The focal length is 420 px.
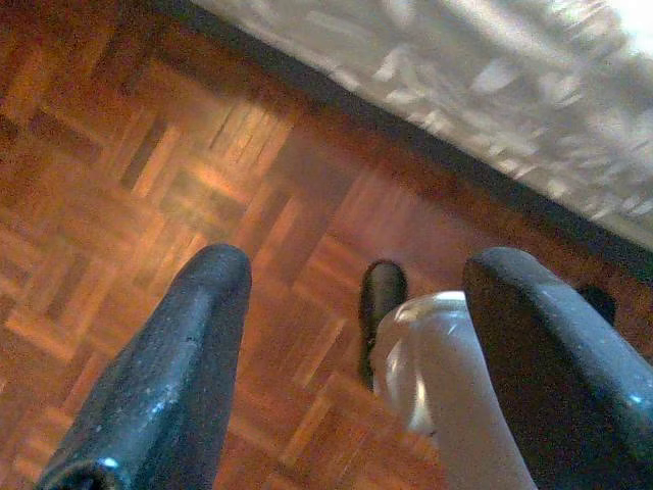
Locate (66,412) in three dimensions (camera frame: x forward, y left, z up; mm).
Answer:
(694, 440, -285)

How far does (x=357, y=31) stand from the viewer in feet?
1.110

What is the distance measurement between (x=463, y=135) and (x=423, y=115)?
4.5 centimetres

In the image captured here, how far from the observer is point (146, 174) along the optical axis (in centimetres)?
67.7

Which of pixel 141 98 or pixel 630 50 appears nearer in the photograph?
pixel 630 50

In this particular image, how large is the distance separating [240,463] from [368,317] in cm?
33.6

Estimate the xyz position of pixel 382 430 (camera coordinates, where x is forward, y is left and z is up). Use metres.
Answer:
(0.677, -0.094, -0.307)

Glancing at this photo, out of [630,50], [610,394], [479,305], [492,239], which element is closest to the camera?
[610,394]

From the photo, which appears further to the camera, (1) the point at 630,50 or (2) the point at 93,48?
(2) the point at 93,48

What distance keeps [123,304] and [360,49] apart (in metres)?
0.566

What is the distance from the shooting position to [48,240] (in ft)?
2.265

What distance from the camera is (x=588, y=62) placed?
0.256m

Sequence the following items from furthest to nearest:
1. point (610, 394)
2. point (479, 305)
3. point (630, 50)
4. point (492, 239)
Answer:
1. point (492, 239)
2. point (630, 50)
3. point (479, 305)
4. point (610, 394)

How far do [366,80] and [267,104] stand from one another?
0.294 meters

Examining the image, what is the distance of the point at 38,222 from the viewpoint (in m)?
0.688

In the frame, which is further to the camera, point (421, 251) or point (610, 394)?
point (421, 251)

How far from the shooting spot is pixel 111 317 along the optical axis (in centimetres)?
69.0

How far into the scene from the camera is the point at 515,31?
261 millimetres

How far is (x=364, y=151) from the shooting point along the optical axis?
656mm

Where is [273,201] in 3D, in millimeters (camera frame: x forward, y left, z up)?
(669, 84, 72)

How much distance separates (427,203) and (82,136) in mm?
581

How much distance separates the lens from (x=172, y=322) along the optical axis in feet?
0.216

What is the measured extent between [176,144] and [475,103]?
49.9cm
